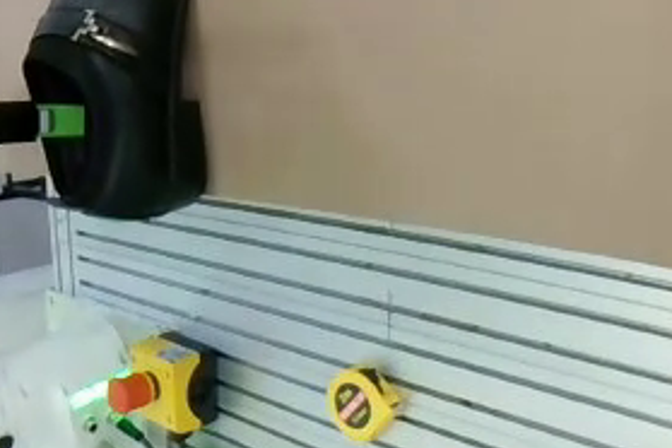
Should the black shoe go down or up in the frame in order to reach the tape measure?
Down.

Is the tape measure too wide to fit between gripper fingers that open to 4 centimeters?
Yes.

For the tape measure, the stationary target, which direction must the black shoe be moved horizontally in the image?
Right.

